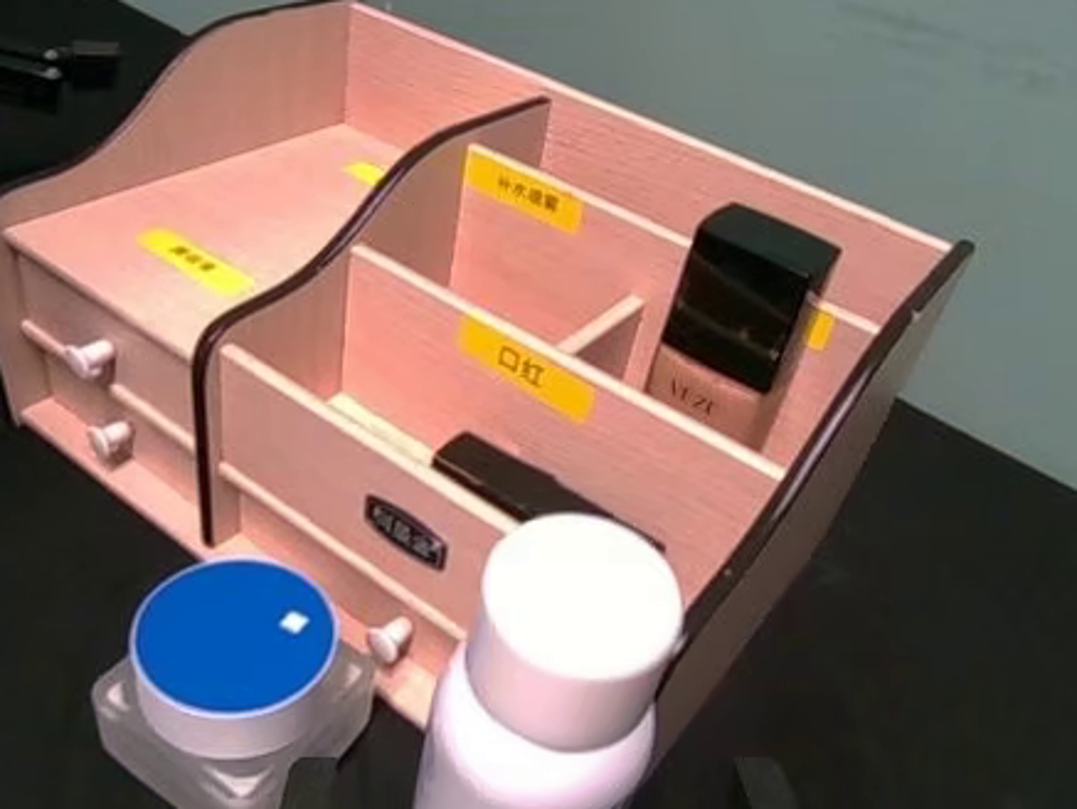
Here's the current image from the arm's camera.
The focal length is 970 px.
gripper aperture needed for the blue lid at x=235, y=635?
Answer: 5.3 cm
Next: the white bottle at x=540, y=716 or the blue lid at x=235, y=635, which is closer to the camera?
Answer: the white bottle
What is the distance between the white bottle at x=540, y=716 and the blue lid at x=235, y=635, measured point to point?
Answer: 12.2 cm
